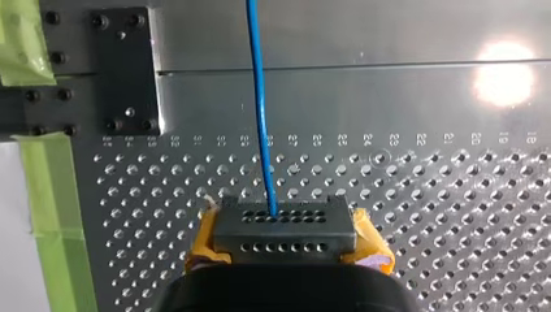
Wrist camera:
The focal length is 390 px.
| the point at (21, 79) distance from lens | 33 cm. |
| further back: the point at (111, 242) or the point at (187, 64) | The point at (111, 242). |
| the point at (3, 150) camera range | 35 cm. |
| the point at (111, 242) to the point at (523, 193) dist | 35 cm. |
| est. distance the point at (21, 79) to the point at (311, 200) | 27 cm. |
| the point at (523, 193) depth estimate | 31 cm. |
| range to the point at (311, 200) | 33 cm. |
